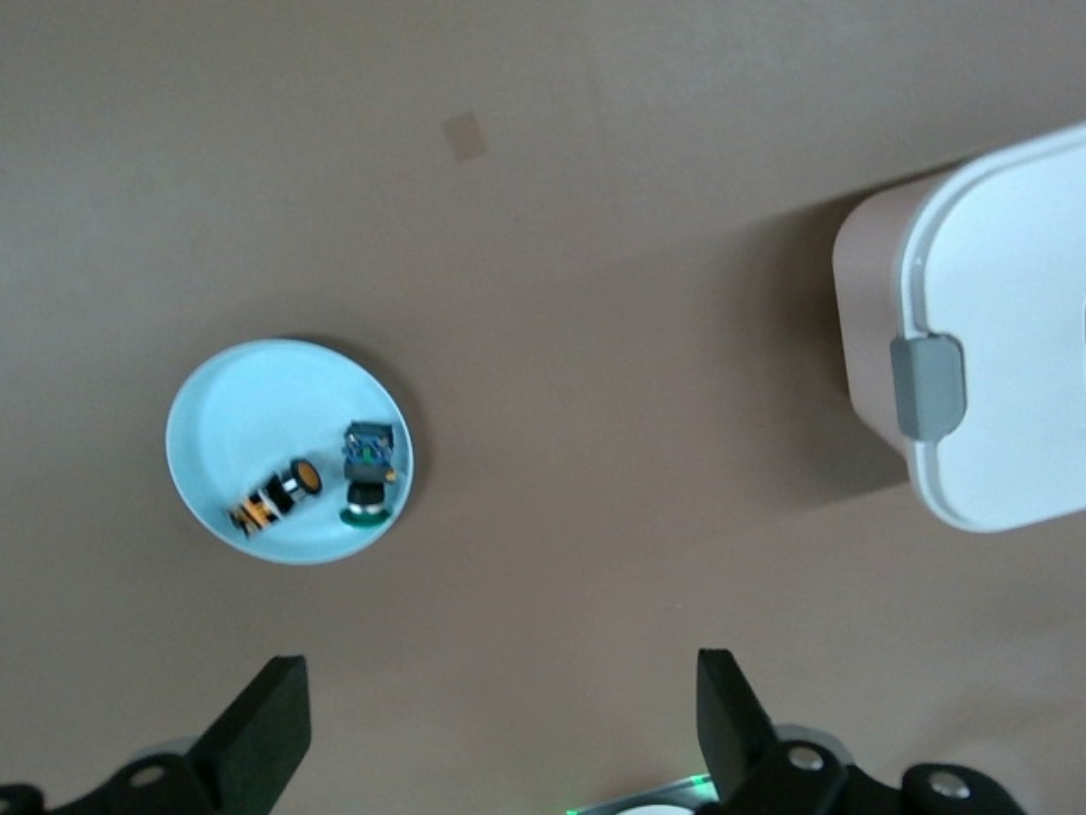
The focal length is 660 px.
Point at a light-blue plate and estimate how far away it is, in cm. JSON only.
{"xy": [268, 403], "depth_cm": 50.9}
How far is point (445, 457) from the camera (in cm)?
53.4
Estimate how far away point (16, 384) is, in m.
0.488
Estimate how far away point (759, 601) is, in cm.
60.2
